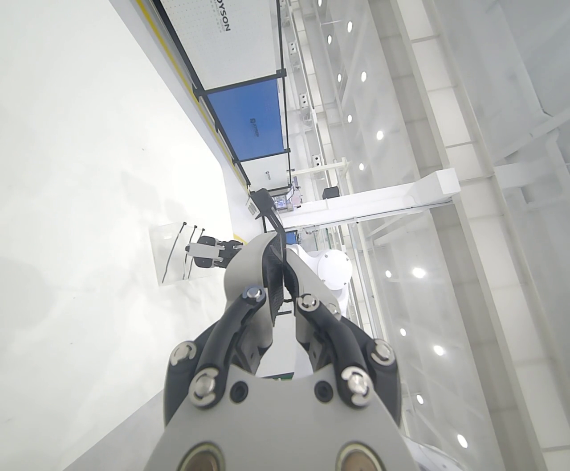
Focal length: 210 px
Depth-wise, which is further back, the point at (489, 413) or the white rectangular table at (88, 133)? the point at (489, 413)
